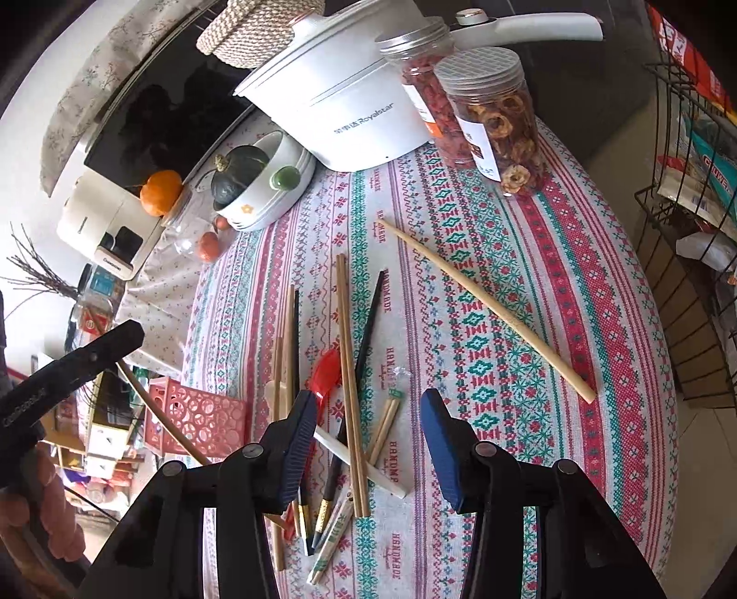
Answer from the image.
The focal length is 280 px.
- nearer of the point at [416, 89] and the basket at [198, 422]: The point at [416, 89]
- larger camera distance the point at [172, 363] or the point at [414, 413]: The point at [172, 363]
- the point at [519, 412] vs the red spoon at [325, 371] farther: The red spoon at [325, 371]
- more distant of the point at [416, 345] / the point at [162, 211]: The point at [162, 211]
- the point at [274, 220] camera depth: 35.7 cm
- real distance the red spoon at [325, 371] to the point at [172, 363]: 69.6 cm
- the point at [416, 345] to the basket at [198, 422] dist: 21.5 cm
